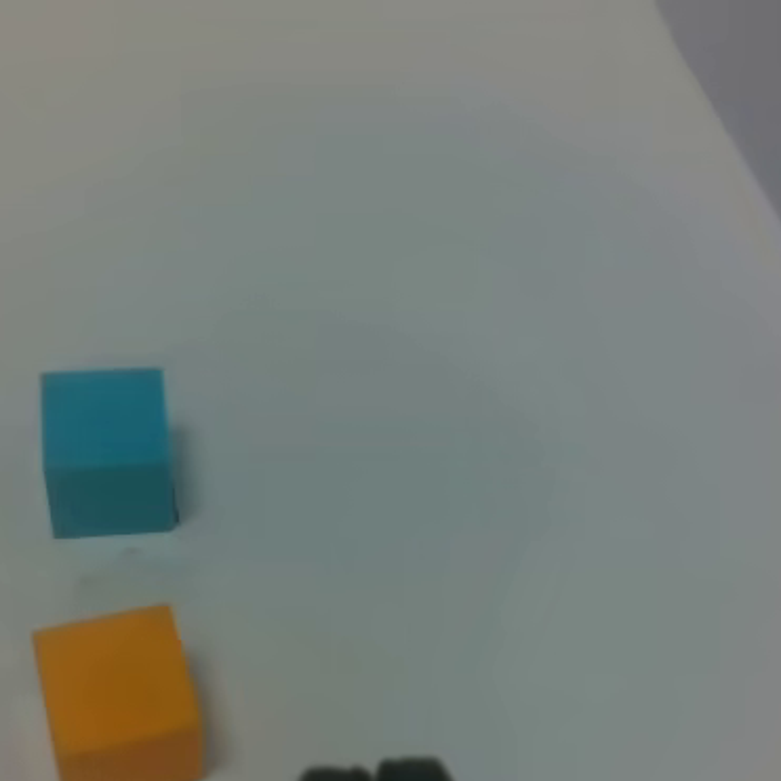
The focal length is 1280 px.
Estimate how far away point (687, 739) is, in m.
0.411
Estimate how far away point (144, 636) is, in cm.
36.8
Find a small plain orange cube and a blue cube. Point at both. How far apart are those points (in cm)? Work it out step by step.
Small plain orange cube: at (127, 727), depth ≈ 35.1 cm
Blue cube: at (108, 441), depth ≈ 41.4 cm
Difference in the image plane ≈ 8.3 cm
Depth difference = 41.4 − 35.1 = 6.3 cm
Total distance = √(difference in the image plane² + depth difference²) = √(8.3² + 6.3²) = 10.4 cm
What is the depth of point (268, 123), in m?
0.592
